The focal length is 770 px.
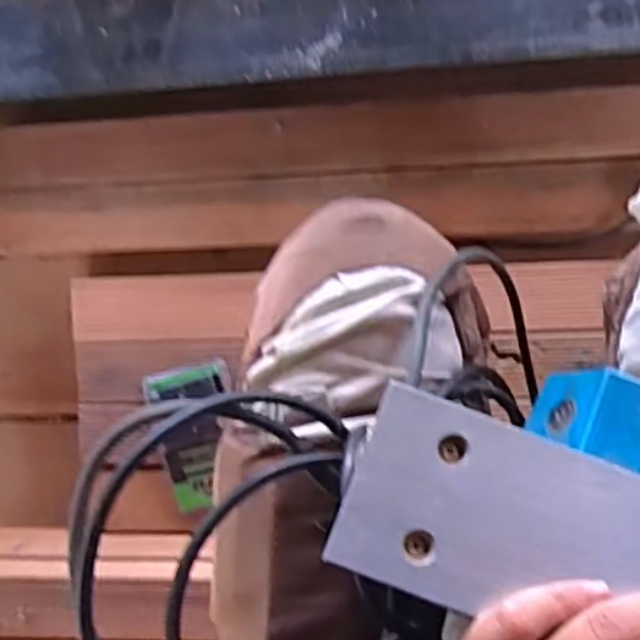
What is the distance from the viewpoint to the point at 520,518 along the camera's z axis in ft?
0.951

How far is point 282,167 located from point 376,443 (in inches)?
24.94

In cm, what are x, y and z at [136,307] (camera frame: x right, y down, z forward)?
(-20.9, -0.9, 91.4)

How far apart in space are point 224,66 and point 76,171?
21.3 centimetres

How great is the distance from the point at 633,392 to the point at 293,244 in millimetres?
197

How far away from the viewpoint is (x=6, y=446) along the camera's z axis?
100.6cm

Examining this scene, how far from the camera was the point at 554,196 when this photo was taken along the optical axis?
0.838 meters

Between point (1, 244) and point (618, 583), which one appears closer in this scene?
point (618, 583)

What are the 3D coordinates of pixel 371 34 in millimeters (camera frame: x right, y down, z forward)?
(54, -276, 818)

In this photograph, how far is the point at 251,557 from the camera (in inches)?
14.98

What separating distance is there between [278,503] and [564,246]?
573 mm

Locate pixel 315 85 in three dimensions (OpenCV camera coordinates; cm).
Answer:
(-0.2, -23.8, 85.4)

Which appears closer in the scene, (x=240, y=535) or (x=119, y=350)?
(x=240, y=535)

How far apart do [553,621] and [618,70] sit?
0.675m

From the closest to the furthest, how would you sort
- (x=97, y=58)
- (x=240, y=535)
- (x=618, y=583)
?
(x=618, y=583) → (x=240, y=535) → (x=97, y=58)

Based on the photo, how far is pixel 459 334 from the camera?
408 millimetres

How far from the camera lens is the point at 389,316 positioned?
0.383 metres

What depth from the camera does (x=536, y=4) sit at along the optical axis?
0.792 metres

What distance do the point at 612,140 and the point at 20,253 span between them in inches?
26.17

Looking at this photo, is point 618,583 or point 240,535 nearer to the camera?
point 618,583

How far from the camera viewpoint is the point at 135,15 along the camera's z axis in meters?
0.855

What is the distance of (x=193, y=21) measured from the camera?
845 mm

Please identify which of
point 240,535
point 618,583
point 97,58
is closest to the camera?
point 618,583
